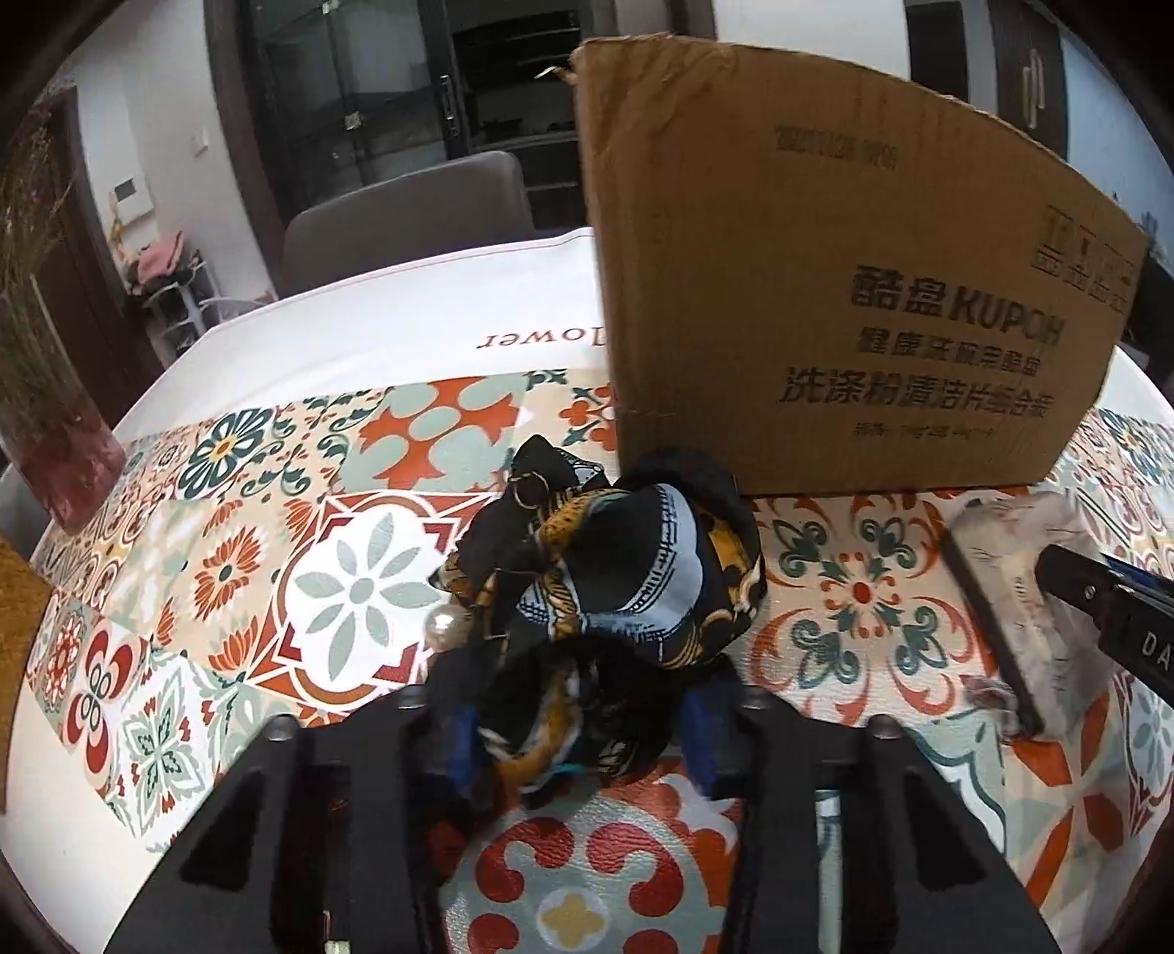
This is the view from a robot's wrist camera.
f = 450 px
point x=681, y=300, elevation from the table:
84 millimetres
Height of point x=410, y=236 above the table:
25 millimetres
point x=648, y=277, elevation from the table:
91 millimetres
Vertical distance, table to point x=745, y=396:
52 millimetres
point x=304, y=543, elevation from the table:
0 millimetres
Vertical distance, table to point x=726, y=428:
39 millimetres
